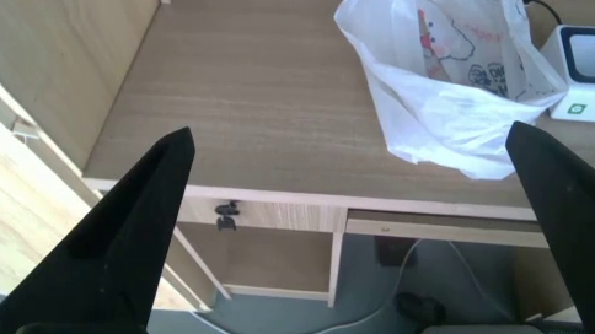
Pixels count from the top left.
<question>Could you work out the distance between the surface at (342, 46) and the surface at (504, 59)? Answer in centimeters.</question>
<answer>21.8</answer>
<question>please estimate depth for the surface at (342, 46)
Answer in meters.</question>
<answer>0.583</answer>
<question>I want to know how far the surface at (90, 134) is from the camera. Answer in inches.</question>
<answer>19.3</answer>
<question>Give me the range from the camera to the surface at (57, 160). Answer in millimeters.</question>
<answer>444</answer>
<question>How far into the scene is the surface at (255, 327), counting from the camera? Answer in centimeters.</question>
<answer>104.3</answer>
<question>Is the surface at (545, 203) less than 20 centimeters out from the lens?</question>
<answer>Yes</answer>
